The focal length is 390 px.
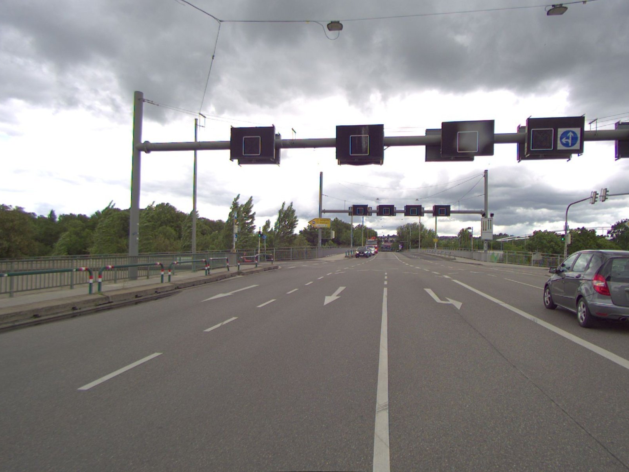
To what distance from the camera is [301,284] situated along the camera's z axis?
50.0 ft

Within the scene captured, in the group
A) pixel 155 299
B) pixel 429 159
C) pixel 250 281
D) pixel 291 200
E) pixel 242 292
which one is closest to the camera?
pixel 155 299

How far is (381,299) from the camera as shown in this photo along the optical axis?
1111 centimetres

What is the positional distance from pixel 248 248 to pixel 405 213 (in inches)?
750

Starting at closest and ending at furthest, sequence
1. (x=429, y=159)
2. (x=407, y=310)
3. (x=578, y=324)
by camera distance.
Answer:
(x=578, y=324) < (x=407, y=310) < (x=429, y=159)

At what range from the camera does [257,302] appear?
10.6 meters

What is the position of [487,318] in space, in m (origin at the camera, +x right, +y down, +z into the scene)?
(3.74, 1.71, 8.32)

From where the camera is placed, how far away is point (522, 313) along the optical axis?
9053mm

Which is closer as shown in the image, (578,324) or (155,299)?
(578,324)

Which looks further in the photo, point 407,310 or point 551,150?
point 551,150

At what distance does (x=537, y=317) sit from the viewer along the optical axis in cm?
856

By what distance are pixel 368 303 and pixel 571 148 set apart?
928 centimetres

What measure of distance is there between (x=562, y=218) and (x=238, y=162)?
3372 centimetres

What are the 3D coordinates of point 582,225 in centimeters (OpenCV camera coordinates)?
(2908, -104, 4160)

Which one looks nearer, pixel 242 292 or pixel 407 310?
pixel 407 310

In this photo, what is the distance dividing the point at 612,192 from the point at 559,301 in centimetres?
2663

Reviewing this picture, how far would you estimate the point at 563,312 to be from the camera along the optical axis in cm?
939

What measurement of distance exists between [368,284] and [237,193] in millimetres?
39038

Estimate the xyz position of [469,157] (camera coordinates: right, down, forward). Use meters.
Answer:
(5.89, -2.89, 14.68)

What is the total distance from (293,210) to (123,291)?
32266 millimetres

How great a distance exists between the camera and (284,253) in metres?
42.6

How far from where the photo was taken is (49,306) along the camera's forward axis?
8.70 m

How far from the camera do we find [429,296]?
11773mm
